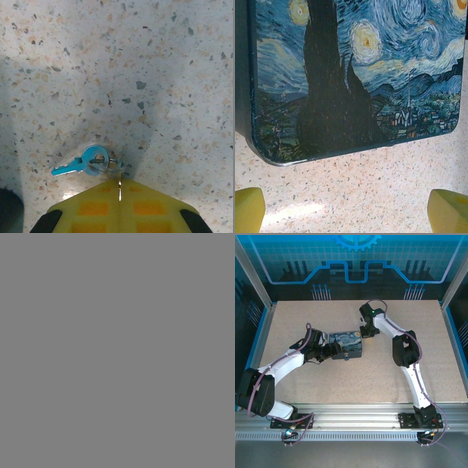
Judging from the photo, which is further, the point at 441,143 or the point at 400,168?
the point at 441,143

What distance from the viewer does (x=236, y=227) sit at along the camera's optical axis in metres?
0.070

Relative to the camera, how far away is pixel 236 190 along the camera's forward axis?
0.499ft

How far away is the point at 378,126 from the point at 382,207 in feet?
0.529

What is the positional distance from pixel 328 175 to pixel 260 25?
0.493 ft

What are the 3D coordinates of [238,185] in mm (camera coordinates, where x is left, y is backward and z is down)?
(83, -153, 50)

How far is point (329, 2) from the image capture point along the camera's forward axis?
0.335 feet

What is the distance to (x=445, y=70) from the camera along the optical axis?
172 millimetres

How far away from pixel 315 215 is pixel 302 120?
0.134 metres

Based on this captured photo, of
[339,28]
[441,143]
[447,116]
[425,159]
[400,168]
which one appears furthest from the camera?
[441,143]

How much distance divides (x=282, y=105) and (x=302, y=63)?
0.021m

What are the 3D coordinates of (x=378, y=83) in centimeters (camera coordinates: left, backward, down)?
(-1.6, -12.7, -1.9)

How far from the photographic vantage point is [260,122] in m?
0.088

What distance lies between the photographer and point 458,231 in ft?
0.233

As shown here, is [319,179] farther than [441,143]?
No

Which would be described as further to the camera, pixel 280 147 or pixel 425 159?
pixel 425 159

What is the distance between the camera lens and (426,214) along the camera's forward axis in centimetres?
31.8

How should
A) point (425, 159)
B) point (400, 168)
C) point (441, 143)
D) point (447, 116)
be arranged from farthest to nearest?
point (441, 143) > point (425, 159) > point (400, 168) > point (447, 116)

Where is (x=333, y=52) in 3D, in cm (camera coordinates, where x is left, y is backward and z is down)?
(0.9, -10.6, -3.1)

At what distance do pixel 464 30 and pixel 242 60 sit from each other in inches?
6.95

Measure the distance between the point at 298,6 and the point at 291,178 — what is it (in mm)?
134

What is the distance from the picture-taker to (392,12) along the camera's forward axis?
129 mm

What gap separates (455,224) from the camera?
0.072m
